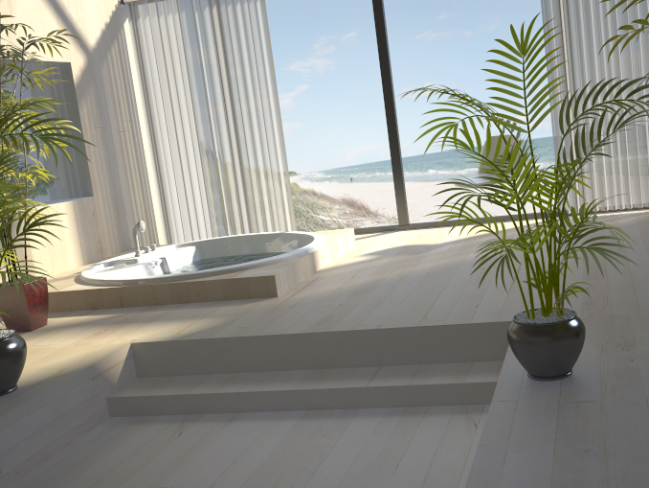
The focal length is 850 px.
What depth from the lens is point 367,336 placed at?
3760mm

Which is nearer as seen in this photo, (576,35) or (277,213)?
(576,35)

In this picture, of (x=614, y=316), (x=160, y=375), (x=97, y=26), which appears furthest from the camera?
(x=97, y=26)

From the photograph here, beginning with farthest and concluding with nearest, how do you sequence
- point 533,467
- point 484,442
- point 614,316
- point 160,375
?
point 160,375 → point 614,316 → point 484,442 → point 533,467

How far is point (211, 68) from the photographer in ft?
22.4

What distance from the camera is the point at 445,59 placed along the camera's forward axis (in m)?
16.4

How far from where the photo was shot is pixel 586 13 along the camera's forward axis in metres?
5.93

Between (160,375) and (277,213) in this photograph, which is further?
(277,213)

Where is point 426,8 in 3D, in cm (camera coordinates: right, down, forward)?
(197, -455, 1626)

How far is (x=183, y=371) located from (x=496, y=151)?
2096 mm

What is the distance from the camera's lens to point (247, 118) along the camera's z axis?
685 centimetres

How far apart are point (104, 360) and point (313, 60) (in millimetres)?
13174

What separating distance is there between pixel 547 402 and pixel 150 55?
207 inches

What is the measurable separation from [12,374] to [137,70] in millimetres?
4016

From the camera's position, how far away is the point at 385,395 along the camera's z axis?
3.49 m

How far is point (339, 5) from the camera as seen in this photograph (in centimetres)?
1633

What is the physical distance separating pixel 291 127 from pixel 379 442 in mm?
13720

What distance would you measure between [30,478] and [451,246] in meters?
3.16

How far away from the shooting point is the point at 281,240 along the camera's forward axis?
6.27m

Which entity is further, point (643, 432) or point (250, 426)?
point (250, 426)

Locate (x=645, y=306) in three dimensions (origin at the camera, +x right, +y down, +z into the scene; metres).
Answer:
(1.36, 0.26, 3.49)

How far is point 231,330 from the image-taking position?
4107mm

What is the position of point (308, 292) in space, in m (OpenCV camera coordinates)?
(-0.09, 0.27, 4.75)
